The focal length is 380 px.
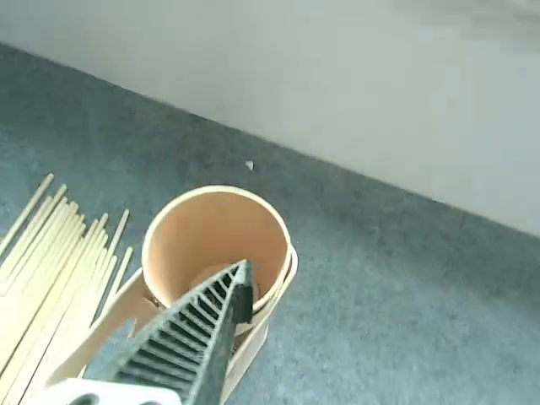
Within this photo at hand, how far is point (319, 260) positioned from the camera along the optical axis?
41.4 cm

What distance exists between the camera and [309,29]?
0.343 meters

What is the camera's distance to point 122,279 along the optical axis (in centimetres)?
37.9

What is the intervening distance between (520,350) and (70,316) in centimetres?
44.4

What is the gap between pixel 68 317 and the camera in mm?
355

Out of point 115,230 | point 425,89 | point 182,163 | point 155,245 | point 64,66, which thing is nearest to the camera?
point 155,245

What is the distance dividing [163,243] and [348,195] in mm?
287

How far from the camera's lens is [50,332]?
0.345 meters

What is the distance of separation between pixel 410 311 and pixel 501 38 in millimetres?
263

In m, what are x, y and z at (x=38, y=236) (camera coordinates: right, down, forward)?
(-0.247, 0.035, 0.390)

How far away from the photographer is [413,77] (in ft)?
1.145

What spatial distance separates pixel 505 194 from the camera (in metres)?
0.428

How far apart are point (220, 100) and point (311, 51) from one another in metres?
0.138

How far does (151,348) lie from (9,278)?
364 millimetres

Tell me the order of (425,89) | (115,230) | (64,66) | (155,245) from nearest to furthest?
(155,245) → (425,89) → (115,230) → (64,66)

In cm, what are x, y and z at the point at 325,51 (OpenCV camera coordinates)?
(4.2, -14.2, 35.6)

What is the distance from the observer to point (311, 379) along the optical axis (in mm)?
351

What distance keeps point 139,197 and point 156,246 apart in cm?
23.3

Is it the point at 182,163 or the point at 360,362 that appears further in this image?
the point at 182,163

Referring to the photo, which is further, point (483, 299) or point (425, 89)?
point (483, 299)

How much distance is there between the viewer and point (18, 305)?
354 millimetres

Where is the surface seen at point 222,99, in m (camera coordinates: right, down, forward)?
(-0.068, -0.122, 0.450)

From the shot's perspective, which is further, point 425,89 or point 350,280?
point 350,280
